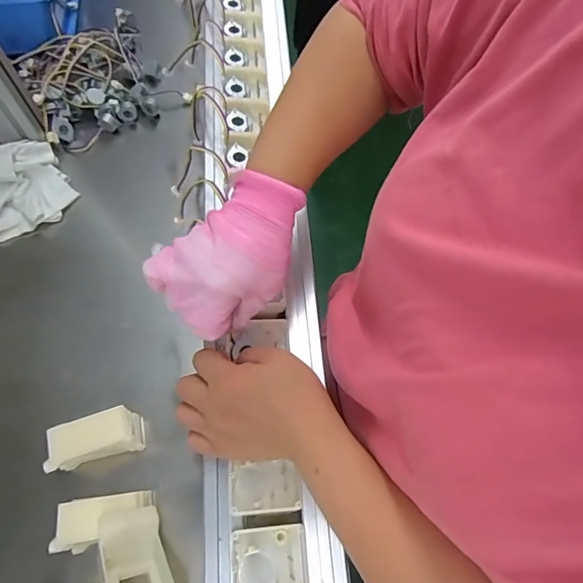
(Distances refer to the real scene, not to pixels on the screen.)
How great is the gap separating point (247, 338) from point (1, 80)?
48.0 cm

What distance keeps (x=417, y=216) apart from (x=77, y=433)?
38.0cm

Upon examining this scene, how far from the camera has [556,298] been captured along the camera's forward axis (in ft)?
0.592

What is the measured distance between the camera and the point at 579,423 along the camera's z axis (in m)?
0.162

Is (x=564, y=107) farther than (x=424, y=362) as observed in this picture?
No

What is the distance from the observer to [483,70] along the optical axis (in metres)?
0.231

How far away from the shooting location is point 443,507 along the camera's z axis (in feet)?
0.706

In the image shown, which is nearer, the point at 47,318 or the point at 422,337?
the point at 422,337

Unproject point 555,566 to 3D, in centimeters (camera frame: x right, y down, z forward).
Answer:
(10.7, 11.2, 16.7)

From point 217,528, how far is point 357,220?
125.7 centimetres

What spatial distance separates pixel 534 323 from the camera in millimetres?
185

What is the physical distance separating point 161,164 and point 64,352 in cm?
33.1

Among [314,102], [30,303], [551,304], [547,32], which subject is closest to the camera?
[551,304]

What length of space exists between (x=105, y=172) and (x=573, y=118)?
0.658 m

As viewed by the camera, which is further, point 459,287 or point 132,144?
point 132,144

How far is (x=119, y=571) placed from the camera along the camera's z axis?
1.265 feet

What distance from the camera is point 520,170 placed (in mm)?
207

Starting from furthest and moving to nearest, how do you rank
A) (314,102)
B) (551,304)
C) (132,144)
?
(132,144) → (314,102) → (551,304)

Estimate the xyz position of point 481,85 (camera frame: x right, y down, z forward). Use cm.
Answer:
(10.0, -10.8, 23.3)

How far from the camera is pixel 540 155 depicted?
201 mm

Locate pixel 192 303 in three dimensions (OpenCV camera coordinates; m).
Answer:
(-0.071, 0.009, 0.316)

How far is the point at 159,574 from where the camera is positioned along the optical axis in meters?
0.377

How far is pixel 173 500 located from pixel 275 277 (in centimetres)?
29.3
